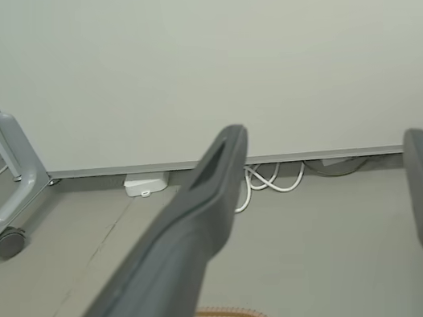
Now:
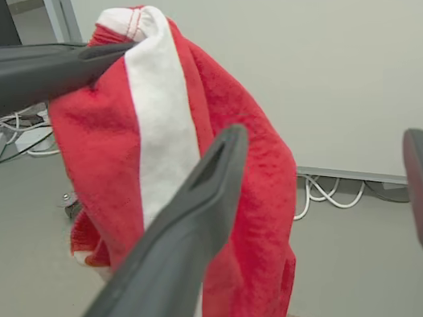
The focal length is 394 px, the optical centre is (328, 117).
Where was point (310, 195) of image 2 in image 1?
[251, 185]
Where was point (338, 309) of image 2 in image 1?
[288, 291]
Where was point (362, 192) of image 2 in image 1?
[302, 173]
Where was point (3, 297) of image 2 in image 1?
out of view
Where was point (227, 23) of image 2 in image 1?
[127, 21]
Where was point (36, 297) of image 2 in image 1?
out of view
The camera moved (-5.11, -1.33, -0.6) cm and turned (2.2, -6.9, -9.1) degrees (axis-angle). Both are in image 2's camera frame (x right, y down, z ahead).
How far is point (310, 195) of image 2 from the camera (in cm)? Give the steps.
Same point in image 1: (251, 185)
Lens distortion: small
With the camera's turn undone = (251, 185) rotated by (-2.2, 6.9, 9.1) degrees = (288, 190)
Parallax in x = 288 - 310 = -22 px
Pixels from centre = 288 - 328 = -40 px
Depth = (focal length × move right - pixels from centre × move ahead) / parallax = (394 × (-5.11) - (-40) × (-0.6)) / (-22) = (-2013.34 - 24) / (-22) = -2037.34 / (-22) = 92.6 cm
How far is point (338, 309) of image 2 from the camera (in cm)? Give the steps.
Same point in image 1: (288, 291)
Lens distortion: small
With the camera's turn undone = (288, 291) rotated by (-2.2, 6.9, 9.1) degrees = (307, 303)
Parallax in x = 307 - 338 = -31 px
Pixels from centre = 307 - 328 = -21 px
Depth = (focal length × move right - pixels from centre × move ahead) / parallax = (394 × (-5.11) - (-21) × (-0.6)) / (-31) = (-2013.34 - 12.6) / (-31) = -2025.94 / (-31) = 65.4 cm
